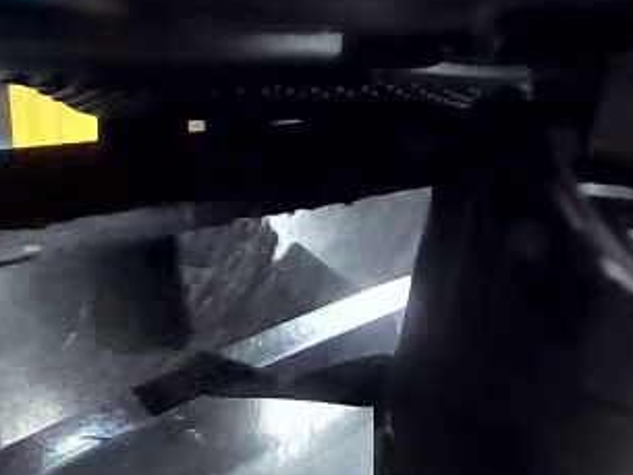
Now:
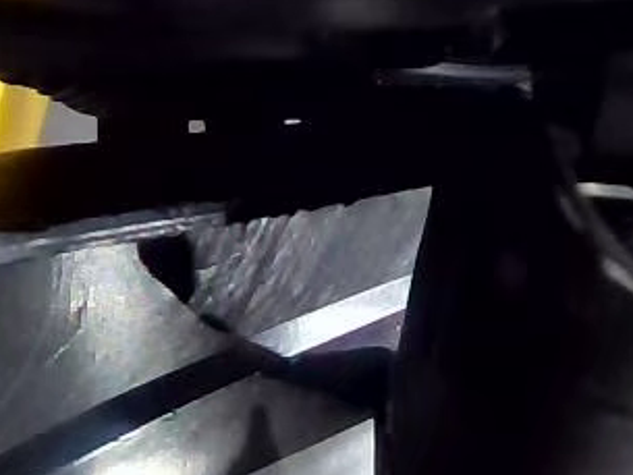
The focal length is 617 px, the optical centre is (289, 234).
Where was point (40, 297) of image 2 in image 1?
moved
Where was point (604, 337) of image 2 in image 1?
on the gripper
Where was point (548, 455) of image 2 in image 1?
on the gripper
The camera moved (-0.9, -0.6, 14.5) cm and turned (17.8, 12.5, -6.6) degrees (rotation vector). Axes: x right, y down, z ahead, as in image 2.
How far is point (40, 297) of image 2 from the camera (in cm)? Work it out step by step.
Same point in image 1: it moved, so can't triangulate
Depth ≈ 7.2 cm
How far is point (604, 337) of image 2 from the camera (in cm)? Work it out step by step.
Same point in image 1: it moves with the camera, so can't triangulate
Depth ≈ 5.0 cm
